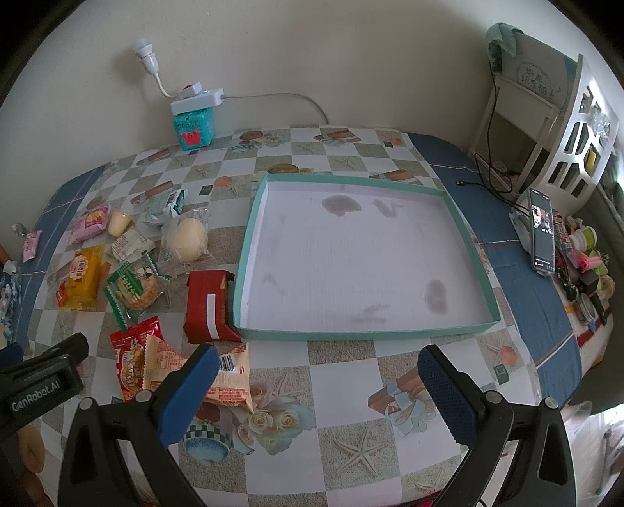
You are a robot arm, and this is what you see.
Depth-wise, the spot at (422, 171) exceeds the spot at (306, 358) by 192 mm.
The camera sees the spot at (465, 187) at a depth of 402 mm.
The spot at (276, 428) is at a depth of 175 mm.
